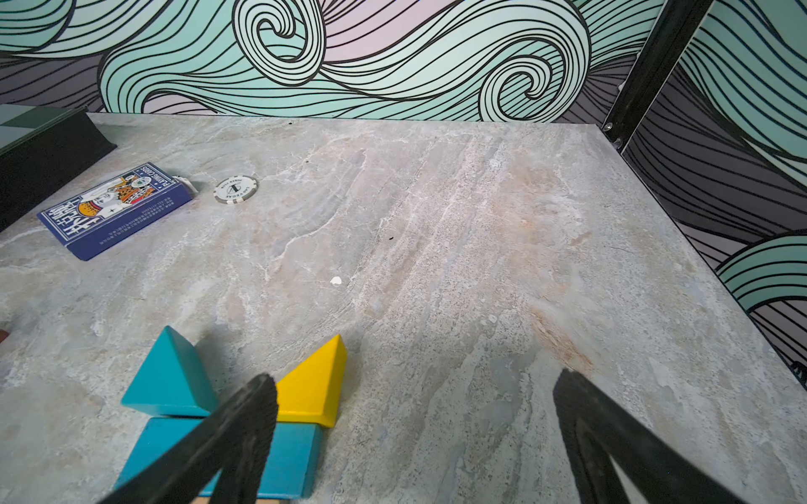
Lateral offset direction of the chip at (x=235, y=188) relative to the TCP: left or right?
left
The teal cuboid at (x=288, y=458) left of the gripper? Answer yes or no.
Yes.
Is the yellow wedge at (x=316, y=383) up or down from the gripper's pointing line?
down
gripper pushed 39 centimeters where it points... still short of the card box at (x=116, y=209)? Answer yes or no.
No.
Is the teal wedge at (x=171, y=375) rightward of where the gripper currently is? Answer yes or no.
No.
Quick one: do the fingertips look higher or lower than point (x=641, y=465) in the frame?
Higher.
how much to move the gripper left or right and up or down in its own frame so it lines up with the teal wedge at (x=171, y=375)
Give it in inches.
left by 5.0 and down by 1.4
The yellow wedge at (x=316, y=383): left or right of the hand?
left
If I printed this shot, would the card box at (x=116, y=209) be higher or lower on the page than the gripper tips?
Higher.
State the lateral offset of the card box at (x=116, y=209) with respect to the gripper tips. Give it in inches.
left by 10.1
